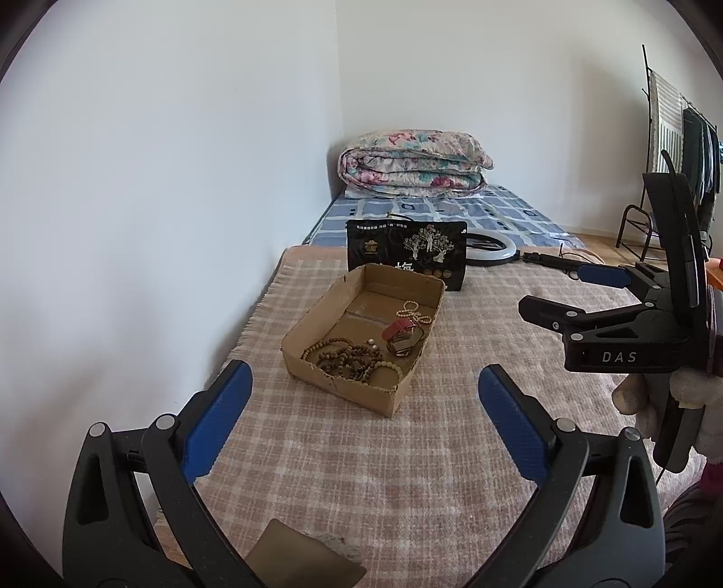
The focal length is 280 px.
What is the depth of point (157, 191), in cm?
27.1
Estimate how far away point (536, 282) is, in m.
0.566
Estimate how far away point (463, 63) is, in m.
1.245
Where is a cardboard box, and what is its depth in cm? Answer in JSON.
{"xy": [362, 303], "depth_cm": 52.4}
